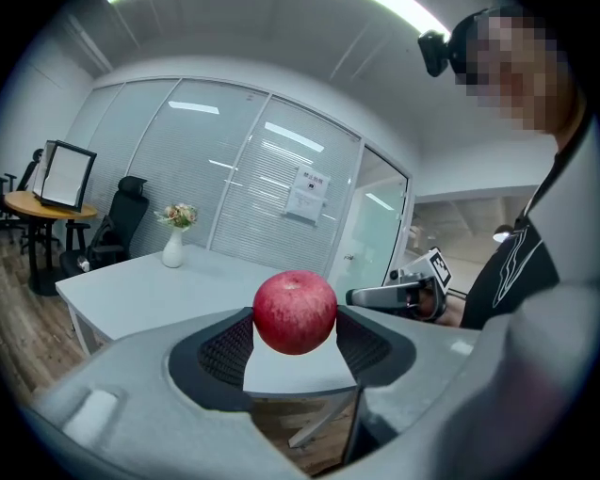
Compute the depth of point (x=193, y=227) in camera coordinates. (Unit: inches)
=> Somewhere near 40.5 in.
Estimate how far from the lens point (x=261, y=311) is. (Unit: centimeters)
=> Maybe 9.2 cm.
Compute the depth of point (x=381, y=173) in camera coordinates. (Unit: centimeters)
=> Around 160.0 cm.
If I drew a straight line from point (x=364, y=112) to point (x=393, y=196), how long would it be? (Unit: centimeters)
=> Somewhere around 119.7 cm.
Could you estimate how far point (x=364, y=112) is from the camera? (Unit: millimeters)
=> It's roughly 1377 mm from the lens.
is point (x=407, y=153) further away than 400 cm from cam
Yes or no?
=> No.
